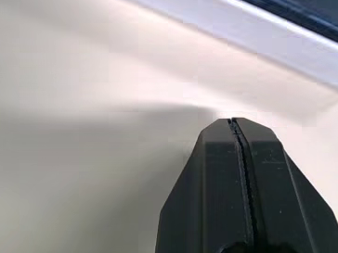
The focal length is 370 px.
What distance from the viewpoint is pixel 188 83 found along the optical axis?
0.116 meters

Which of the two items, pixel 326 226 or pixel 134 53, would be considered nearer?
pixel 326 226

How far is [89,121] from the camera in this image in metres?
0.104

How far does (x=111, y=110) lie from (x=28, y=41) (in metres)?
0.031

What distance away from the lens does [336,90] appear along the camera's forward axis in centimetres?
13.0

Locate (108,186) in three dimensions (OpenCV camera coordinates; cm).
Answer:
(-1.6, 1.6, 9.8)

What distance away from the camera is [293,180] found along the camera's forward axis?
67mm

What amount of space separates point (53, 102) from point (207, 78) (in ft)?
0.157

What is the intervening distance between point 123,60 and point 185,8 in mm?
27

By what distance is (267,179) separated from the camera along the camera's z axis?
0.066 metres

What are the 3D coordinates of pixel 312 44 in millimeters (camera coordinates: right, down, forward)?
(48, -27, 118)

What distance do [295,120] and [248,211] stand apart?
69 mm

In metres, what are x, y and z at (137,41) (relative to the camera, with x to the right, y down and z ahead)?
(-0.010, -0.027, 0.115)

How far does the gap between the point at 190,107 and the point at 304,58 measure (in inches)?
1.78

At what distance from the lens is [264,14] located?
113mm

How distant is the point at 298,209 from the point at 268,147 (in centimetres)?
1.6

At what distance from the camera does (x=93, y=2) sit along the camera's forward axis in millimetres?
114

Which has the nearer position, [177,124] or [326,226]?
[326,226]

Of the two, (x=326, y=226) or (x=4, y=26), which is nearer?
(x=326, y=226)

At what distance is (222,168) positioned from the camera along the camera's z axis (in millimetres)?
71

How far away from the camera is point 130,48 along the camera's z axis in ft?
0.372
